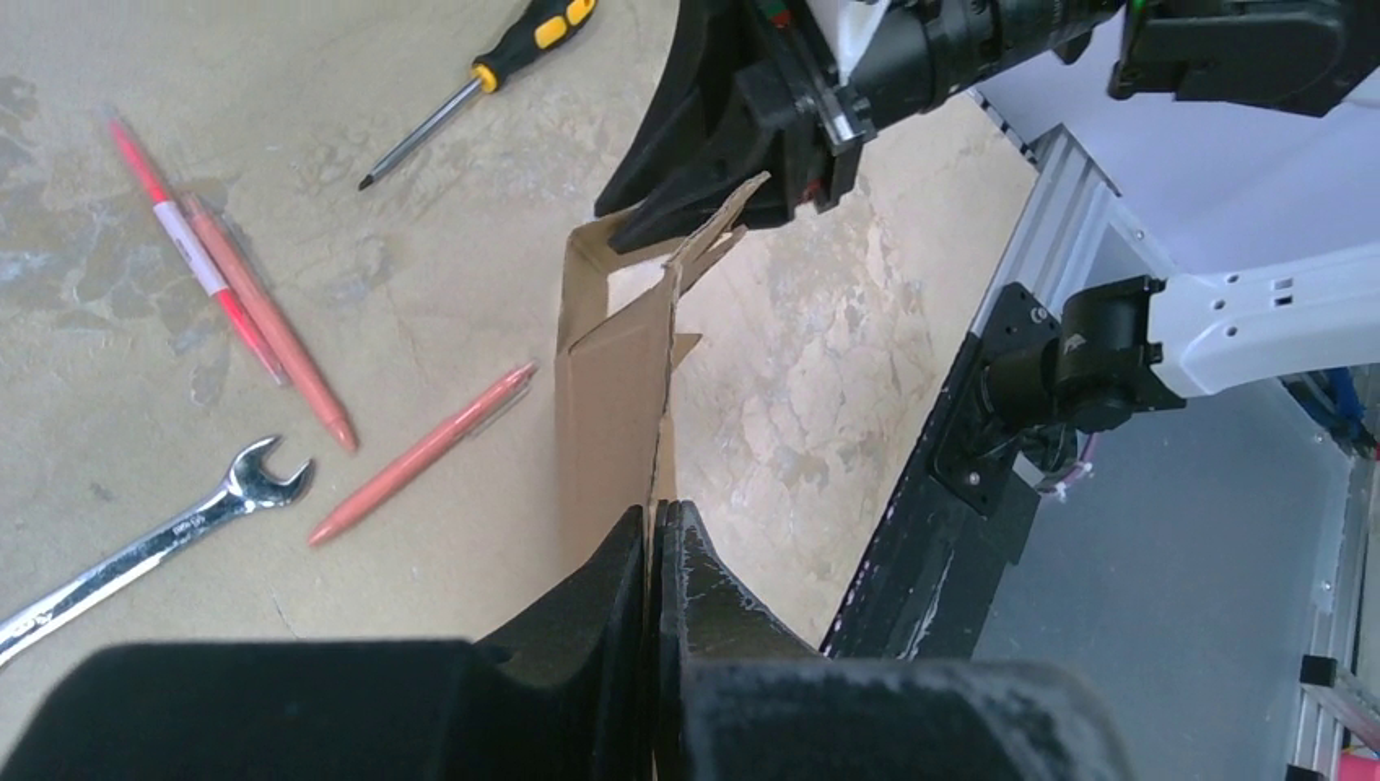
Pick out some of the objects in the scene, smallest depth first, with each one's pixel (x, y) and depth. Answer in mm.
1. silver wrench: [246, 487], 326 mm
2. red and white pen: [170, 215], 329 mm
3. pink pen: [485, 409], 383 mm

